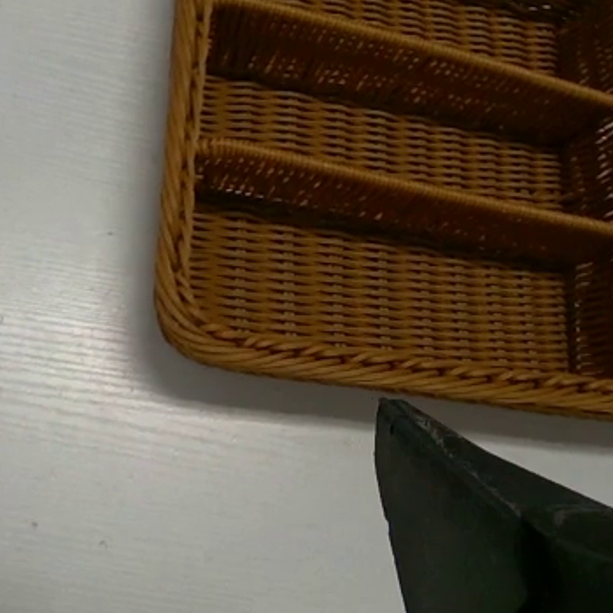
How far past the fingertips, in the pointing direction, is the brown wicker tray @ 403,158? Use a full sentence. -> The approach depth from the fingertips to the brown wicker tray is about 27.1 cm.
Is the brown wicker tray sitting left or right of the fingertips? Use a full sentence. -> Relative to the end effector, the brown wicker tray falls on the right.
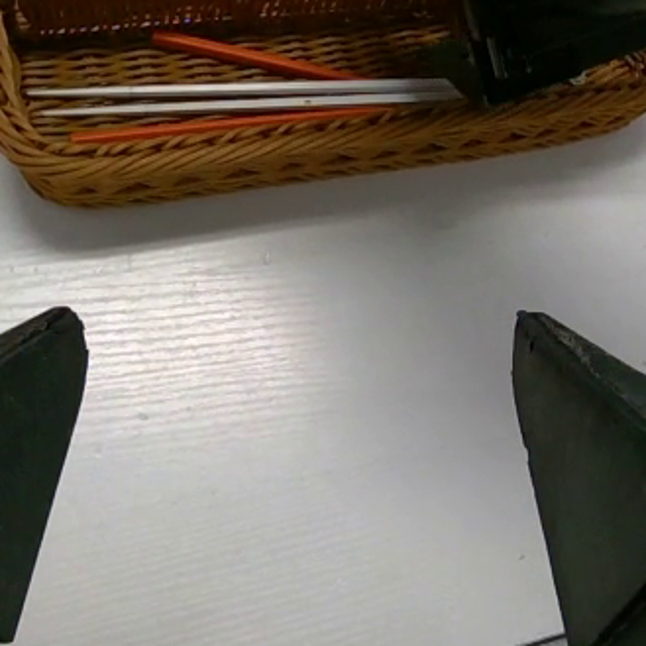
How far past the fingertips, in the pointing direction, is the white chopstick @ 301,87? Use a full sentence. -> The approach depth from the fingertips to the white chopstick @ 301,87 is about 24.8 cm.
